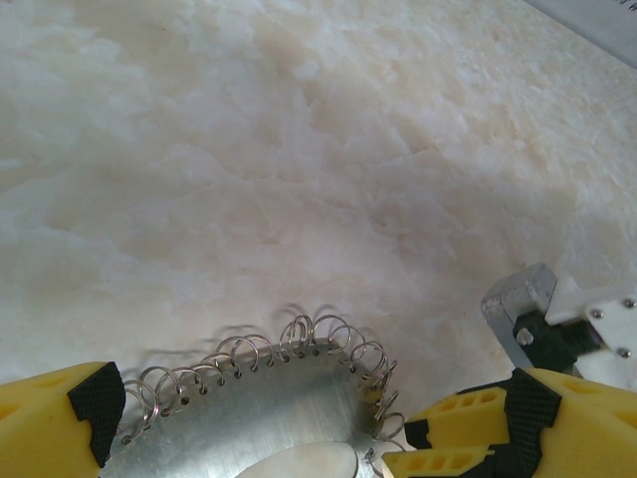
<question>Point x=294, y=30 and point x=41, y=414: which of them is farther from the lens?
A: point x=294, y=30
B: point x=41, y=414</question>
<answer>A</answer>
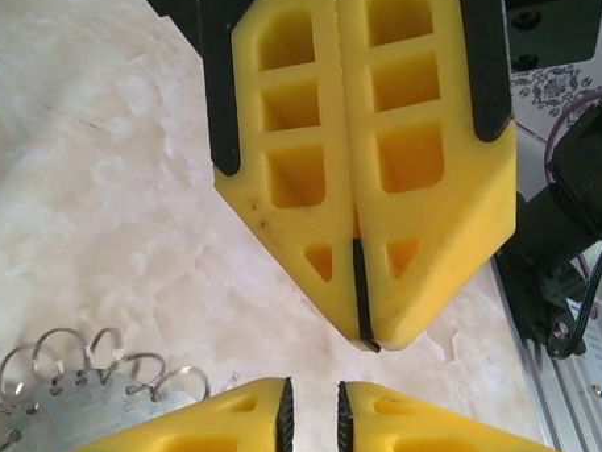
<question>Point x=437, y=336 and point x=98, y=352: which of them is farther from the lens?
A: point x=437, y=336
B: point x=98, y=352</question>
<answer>A</answer>
